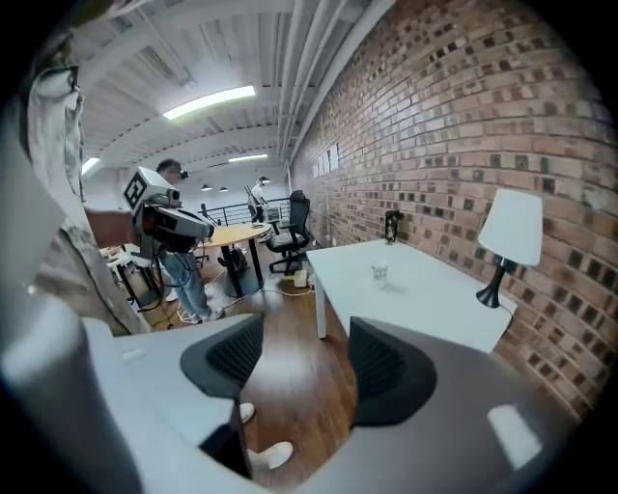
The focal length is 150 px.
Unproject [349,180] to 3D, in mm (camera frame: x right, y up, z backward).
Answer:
(427, 675, -1438)

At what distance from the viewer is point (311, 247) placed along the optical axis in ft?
10.18

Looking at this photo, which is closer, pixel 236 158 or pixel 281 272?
pixel 281 272

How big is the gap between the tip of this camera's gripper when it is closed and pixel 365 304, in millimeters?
397

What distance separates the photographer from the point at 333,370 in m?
0.83

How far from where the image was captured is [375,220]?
44.82 inches

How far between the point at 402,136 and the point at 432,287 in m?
0.85

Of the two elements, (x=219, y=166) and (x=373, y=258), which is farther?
(x=219, y=166)

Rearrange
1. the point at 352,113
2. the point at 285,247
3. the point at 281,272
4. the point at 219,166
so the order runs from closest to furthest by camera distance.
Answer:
the point at 352,113, the point at 285,247, the point at 281,272, the point at 219,166

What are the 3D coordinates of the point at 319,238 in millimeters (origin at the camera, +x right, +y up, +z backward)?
(216, 121, -2973)

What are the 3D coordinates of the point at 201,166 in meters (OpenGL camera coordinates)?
(-3.850, 2.816, -4.168)

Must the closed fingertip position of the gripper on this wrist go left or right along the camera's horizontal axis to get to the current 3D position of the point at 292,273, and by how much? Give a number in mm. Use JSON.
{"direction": "left", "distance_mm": 233}

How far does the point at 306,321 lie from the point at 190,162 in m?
6.21

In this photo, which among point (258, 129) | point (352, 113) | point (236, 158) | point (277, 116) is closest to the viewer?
point (352, 113)

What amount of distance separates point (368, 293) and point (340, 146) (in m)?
1.61

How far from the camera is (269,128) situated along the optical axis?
3102 millimetres

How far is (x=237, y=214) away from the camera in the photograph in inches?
200.23

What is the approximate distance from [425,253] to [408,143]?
642 mm

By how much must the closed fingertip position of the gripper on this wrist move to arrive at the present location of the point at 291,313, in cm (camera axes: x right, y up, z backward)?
(-17.2, -65.1, -130.5)

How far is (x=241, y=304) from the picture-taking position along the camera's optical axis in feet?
5.08

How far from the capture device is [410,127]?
58.9 cm

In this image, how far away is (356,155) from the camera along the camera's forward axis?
1193 mm

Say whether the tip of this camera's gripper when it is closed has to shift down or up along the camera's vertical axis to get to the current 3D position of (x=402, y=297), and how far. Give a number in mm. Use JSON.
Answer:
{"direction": "down", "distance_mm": 126}

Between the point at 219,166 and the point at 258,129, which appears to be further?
the point at 219,166

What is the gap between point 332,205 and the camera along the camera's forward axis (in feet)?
6.62

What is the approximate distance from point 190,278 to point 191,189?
5419 millimetres

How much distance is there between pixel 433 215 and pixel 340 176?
1.22 metres
